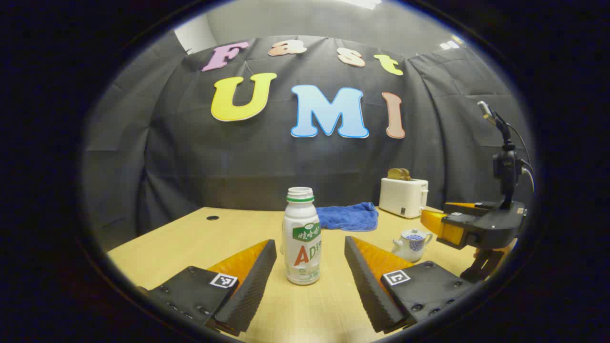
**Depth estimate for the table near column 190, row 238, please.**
Looks like 36.8 cm.

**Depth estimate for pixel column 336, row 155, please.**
Looks like 72.2 cm.

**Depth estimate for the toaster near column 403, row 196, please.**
Looks like 53.1 cm.

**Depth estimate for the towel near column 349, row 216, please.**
Looks like 56.6 cm.

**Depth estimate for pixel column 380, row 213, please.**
Looks like 63.0 cm.

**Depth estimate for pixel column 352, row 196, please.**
Looks like 73.2 cm.

